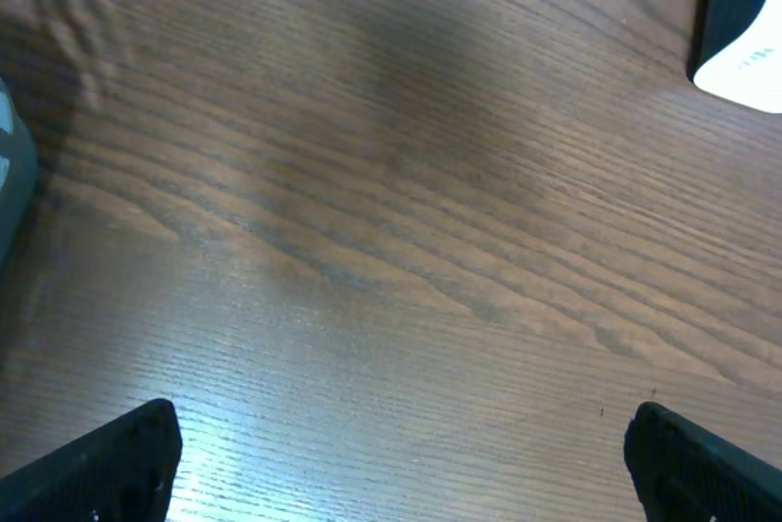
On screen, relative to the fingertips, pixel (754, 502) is lower.
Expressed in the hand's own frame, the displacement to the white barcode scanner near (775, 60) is 22.4 cm to the right, 5.8 cm up and 23.3 cm forward.
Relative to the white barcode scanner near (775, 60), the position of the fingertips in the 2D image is lower.
